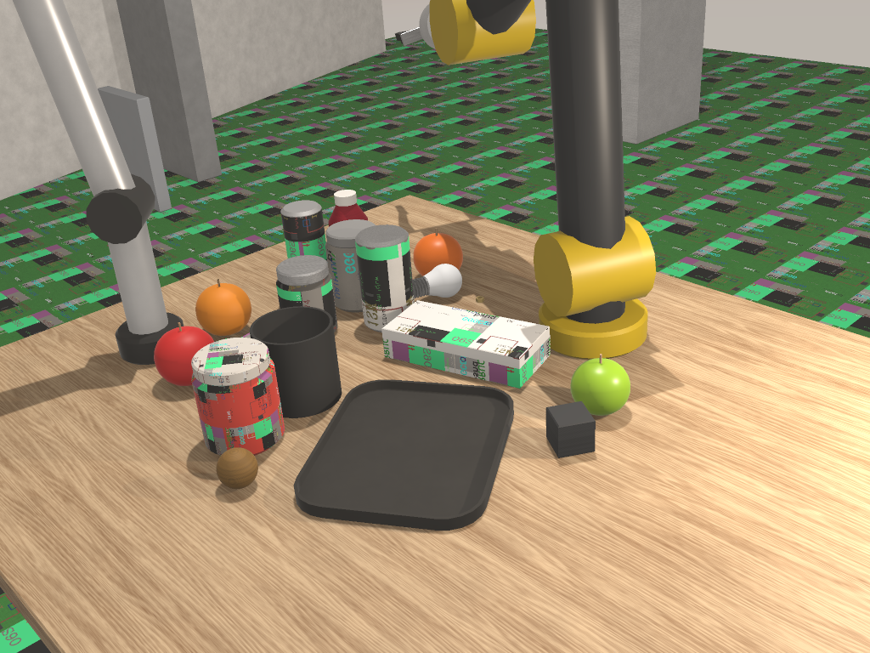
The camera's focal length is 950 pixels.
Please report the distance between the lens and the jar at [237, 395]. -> roughly 92.5 cm
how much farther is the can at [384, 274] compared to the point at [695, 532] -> roughly 32.6 cm
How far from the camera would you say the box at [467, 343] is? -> roughly 106.8 cm
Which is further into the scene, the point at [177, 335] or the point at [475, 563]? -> the point at [177, 335]
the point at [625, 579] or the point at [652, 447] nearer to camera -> the point at [625, 579]
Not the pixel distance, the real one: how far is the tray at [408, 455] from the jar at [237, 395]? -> roughly 17.8 cm
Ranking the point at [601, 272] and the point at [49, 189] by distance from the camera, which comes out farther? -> the point at [49, 189]
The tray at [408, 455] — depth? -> roughly 94.5 cm
